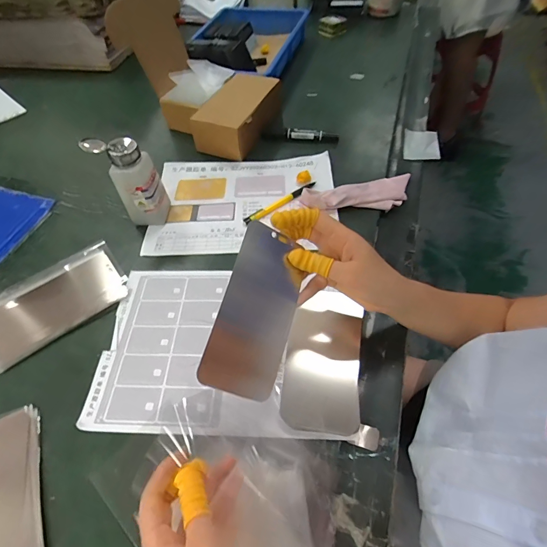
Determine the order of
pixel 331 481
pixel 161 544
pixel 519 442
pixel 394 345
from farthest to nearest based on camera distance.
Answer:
pixel 394 345, pixel 331 481, pixel 519 442, pixel 161 544

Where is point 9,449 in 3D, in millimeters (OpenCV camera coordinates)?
(-269, 179, 348)

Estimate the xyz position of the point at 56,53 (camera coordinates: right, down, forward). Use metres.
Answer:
(-0.544, -0.550, 0.845)

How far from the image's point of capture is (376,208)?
0.53m

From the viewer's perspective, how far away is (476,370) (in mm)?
340

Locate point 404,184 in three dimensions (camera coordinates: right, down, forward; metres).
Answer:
(0.211, -0.145, 0.561)

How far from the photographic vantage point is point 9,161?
2.150 feet

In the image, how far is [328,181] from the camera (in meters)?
0.58

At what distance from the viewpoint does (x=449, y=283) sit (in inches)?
55.56

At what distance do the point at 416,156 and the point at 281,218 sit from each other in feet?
1.28

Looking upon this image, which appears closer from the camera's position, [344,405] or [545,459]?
[545,459]

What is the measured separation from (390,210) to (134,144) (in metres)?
0.38

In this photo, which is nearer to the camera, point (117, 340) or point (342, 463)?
point (342, 463)

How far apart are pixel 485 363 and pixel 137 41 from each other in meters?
0.70

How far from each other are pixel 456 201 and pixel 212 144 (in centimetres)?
130.1

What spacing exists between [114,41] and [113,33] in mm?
16

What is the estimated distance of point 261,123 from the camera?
24.64 inches

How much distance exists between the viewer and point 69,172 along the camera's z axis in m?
0.62

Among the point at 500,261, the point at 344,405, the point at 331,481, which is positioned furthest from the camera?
the point at 500,261

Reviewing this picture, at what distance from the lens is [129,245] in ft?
1.67

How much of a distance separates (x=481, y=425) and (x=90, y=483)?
1.205 ft

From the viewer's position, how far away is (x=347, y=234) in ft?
1.11
